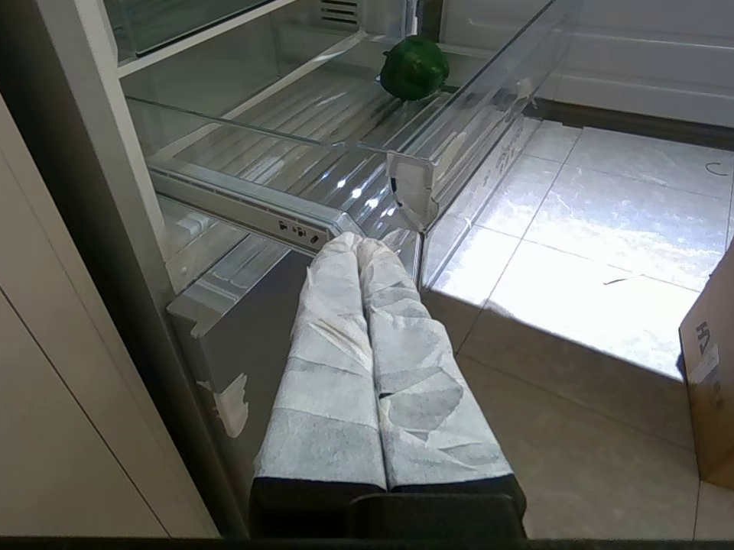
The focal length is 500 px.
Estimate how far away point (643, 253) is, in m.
1.65
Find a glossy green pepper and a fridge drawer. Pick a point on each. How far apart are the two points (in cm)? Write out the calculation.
Glossy green pepper: at (416, 63), depth ≈ 61.9 cm
Fridge drawer: at (287, 147), depth ≈ 58.1 cm
Offset in the image plane ≈ 19.7 cm
Depth offset = 61.9 − 58.1 = 3.8 cm
Distance = √(offset in the image plane² + depth offset²) = √(19.7² + 3.8²) = 20.1 cm
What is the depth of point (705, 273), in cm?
155.2
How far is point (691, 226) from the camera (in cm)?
172.5
